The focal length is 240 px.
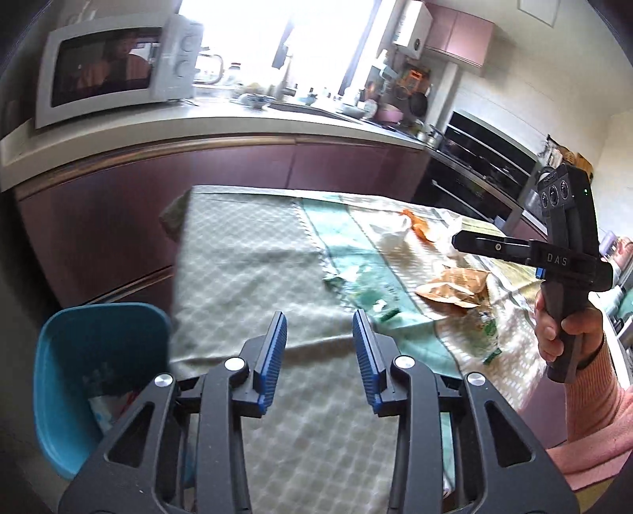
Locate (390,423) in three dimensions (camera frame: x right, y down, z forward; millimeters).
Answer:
(57, 132, 153)

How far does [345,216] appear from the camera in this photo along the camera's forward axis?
39.3 cm

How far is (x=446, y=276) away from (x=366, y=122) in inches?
55.44

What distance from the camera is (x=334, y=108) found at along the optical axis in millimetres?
1342

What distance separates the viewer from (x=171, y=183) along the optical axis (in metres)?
0.427

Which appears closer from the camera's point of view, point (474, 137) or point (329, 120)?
point (329, 120)

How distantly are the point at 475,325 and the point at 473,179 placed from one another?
5.516 feet

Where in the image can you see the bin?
[91,356]

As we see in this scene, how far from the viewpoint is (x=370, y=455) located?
128 millimetres

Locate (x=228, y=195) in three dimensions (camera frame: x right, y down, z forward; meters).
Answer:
(-0.133, -0.089, 0.333)

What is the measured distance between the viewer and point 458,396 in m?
0.060

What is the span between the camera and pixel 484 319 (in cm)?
23.8

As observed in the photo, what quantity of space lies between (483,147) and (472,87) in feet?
2.065

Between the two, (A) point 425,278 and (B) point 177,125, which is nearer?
(A) point 425,278

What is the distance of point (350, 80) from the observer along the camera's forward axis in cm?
154.6

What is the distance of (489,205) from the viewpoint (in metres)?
1.476

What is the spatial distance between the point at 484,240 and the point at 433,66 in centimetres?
252.7

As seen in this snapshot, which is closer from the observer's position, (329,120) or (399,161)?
(329,120)
